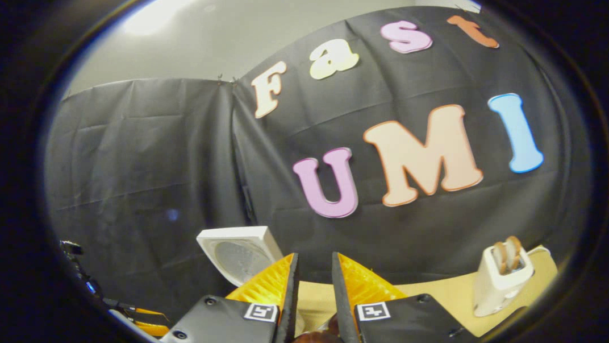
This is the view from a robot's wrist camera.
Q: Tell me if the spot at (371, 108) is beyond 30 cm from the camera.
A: Yes.
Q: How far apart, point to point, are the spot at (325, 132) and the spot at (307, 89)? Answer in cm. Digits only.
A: 27.4
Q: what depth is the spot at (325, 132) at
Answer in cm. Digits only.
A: 70.1
